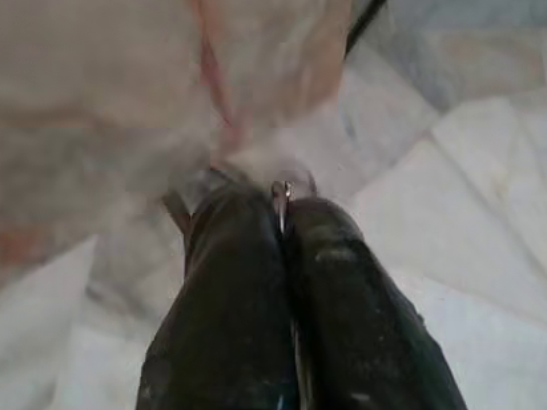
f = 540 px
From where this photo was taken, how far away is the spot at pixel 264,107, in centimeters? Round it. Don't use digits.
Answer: Fifty-two centimetres
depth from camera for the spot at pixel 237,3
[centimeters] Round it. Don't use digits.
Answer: Thirty-eight centimetres
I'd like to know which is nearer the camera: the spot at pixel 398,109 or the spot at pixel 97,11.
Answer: The spot at pixel 97,11
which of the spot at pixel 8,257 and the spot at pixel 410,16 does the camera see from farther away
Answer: The spot at pixel 410,16
